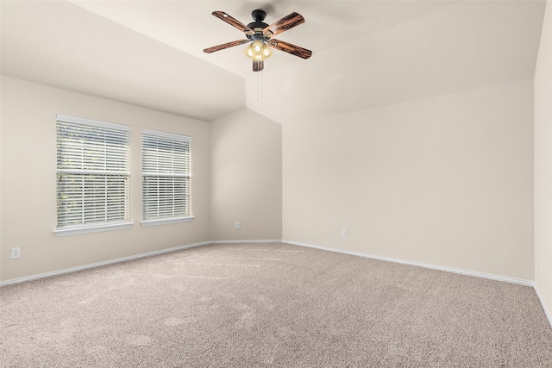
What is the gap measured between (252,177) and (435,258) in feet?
10.8

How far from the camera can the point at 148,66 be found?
11.5ft

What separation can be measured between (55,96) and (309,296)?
396 cm

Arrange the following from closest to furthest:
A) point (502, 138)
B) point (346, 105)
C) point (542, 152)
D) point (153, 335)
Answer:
point (153, 335) < point (542, 152) < point (502, 138) < point (346, 105)

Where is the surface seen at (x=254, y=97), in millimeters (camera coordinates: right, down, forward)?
(-376, -1533, 4938)

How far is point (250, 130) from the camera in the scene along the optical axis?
5.40 meters

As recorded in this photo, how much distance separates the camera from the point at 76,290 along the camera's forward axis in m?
3.06

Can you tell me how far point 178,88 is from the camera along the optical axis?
411 cm

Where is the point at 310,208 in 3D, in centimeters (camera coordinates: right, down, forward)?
(62, 46, 505)

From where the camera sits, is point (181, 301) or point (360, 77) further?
point (360, 77)

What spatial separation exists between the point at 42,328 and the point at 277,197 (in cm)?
382

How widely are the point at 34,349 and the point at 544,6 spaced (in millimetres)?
4746

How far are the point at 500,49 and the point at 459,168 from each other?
4.51 feet

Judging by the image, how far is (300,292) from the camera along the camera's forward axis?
2951 millimetres

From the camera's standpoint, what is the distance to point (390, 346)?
1.95 meters

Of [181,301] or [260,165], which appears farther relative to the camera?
[260,165]

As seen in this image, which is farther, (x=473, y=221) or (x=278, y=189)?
(x=278, y=189)

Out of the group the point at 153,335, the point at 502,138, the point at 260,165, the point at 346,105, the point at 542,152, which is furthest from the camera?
the point at 260,165

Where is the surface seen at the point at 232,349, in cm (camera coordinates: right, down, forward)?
(-30, 115, 192)

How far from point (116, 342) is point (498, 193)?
414cm

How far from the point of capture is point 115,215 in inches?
166

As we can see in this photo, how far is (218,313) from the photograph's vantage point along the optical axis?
2.47m

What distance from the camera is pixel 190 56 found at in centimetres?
355
